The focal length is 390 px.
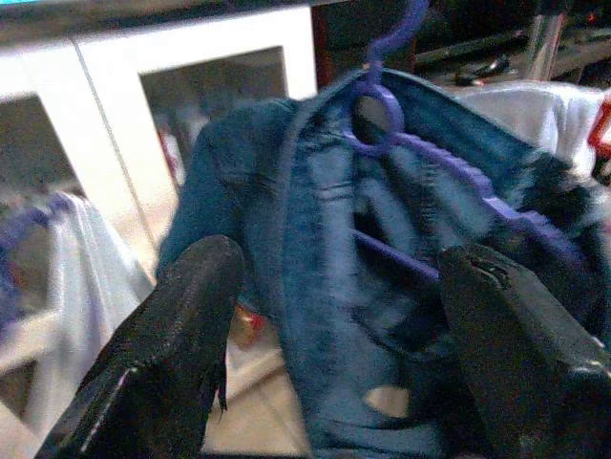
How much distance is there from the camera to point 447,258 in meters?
0.098

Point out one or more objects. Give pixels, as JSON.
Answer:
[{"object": "purple hanger", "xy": [382, 109]}]

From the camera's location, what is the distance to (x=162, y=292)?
7.4cm

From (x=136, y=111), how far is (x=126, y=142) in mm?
51

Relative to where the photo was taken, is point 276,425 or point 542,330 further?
point 276,425

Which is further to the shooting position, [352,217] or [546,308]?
[352,217]

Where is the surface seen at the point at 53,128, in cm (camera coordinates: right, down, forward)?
(-37.2, -14.6, 56.3)

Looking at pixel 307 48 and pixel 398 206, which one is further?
pixel 307 48

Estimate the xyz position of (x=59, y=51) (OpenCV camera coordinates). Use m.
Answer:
(-0.336, -0.239, 0.521)

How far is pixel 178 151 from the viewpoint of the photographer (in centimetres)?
72.2

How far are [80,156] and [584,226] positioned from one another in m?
0.641

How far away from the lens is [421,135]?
10.51 inches

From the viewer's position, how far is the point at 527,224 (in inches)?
9.03

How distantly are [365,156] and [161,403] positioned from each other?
0.757ft

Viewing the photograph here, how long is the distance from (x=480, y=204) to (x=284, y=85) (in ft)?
2.013

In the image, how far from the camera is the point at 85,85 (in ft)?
1.828

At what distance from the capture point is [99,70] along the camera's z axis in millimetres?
559

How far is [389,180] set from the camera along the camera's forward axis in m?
0.274
